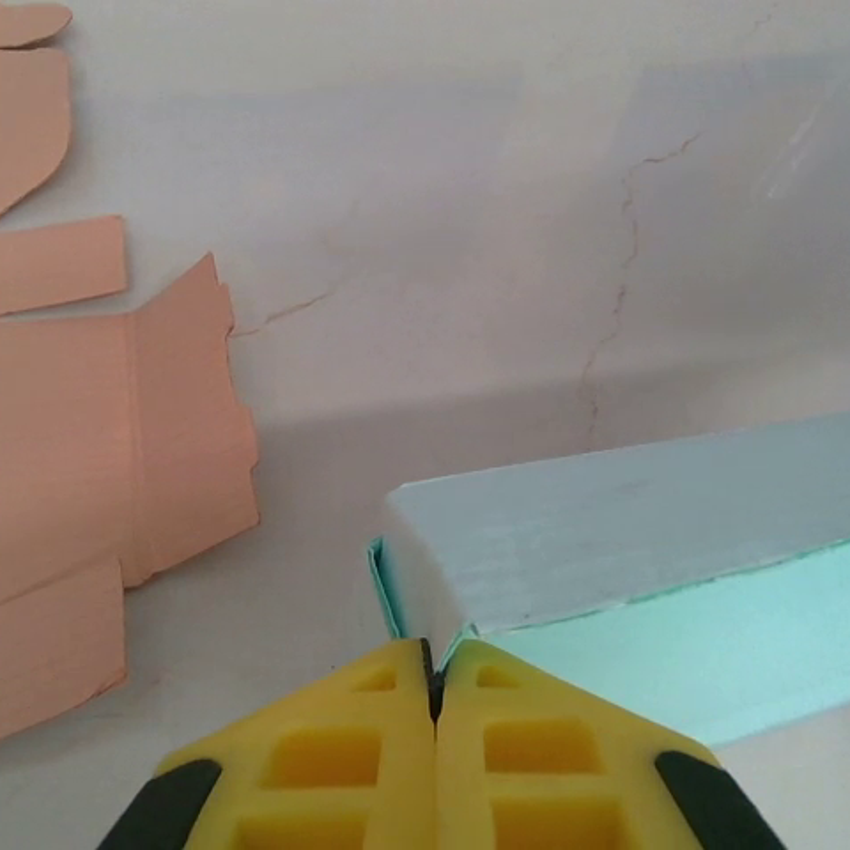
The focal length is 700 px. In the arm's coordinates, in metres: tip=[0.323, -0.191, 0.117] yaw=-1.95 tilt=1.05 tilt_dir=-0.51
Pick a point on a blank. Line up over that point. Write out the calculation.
Blank: pixel (2, 443)
Spot straight below the gripper: (439, 683)
Offset right in the picture ≈ -0.111 m
Offset up in the picture ≈ 0.087 m
Picture right, in the arm's axes = (cos(yaw), sin(yaw)) = (cos(-1.95), sin(-1.95)) = (-0.370, -0.929)
Picture up, in the arm's axes = (-sin(yaw), cos(yaw)) = (0.929, -0.370)
Move = offset right × picture right + offset up × picture up = -0.111 × (-0.370, -0.929) + 0.087 × (0.929, -0.370) = (0.122, 0.071) m
New position = tip + move = (0.323, -0.191) + (0.122, 0.071) = (0.445, -0.120) m
Length of the move = √(0.122² + 0.071²) = 0.141 m
Lined up already (within 0.02 m)? 0.141 ≥ 0.02, so no
